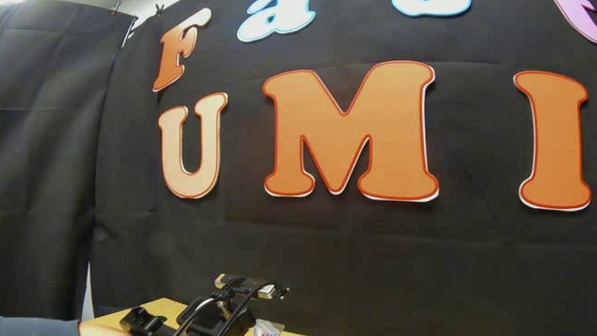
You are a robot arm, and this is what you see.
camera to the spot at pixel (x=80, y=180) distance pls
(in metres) 0.827
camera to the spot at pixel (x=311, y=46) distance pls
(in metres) 0.617
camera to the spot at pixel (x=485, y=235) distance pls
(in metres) 0.425
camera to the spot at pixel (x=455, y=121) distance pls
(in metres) 0.459
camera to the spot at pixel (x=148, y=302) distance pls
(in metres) 0.811
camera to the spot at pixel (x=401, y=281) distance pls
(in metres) 0.495
